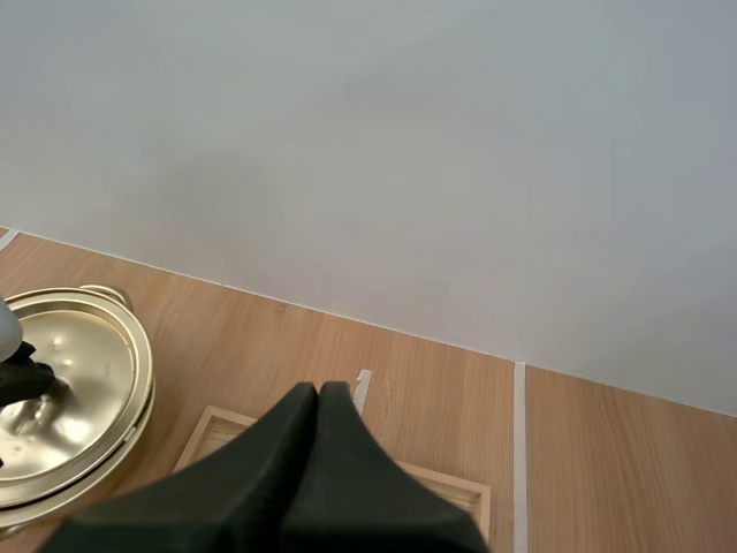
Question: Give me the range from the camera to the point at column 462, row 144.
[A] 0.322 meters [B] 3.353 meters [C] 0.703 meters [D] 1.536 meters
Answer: A

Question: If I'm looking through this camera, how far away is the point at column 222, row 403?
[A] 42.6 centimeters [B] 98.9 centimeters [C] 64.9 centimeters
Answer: A

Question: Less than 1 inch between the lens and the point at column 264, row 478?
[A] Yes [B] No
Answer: B

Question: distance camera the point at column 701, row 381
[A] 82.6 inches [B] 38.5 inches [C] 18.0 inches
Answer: C

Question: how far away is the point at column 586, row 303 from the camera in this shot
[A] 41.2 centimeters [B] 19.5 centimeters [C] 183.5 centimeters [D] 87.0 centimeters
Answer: A

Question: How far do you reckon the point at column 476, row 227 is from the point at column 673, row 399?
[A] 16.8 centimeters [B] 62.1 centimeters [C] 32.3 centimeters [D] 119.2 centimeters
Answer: C

